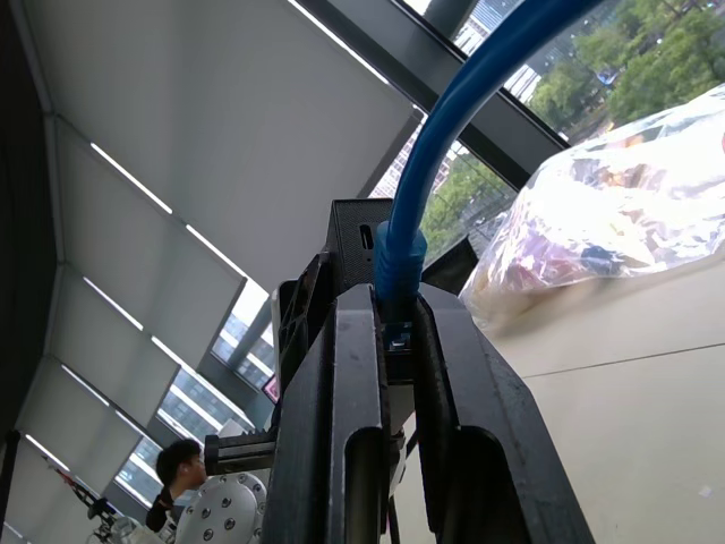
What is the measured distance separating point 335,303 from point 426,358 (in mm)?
20

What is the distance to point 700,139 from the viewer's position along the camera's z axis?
400mm

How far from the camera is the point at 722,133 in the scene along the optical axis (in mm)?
386

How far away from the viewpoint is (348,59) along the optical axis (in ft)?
4.708

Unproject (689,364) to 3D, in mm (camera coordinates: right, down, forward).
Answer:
(220, 61, 292)

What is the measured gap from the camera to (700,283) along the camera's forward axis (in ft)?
1.120

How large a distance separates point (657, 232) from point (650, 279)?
0.042m

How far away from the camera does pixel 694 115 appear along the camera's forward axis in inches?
16.55

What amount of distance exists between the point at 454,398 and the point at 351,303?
0.027 m

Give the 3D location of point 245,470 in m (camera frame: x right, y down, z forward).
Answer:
(-0.041, 0.073, 0.163)

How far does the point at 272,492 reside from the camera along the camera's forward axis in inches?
2.26

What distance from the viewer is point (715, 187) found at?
0.365 m

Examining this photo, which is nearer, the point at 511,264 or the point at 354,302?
the point at 354,302

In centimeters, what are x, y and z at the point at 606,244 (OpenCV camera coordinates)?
(23.5, -2.7, 41.7)

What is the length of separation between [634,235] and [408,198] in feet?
1.329

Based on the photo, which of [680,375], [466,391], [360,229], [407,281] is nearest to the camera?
[466,391]

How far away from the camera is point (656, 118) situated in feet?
1.522

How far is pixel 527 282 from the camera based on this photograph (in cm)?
49.9

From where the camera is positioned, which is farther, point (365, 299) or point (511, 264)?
point (511, 264)

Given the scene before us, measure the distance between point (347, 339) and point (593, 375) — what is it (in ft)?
1.204

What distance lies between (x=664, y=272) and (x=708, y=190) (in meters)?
0.075

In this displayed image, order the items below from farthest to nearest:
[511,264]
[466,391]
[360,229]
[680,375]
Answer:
[511,264] > [680,375] > [360,229] > [466,391]

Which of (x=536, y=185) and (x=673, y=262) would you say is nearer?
(x=673, y=262)
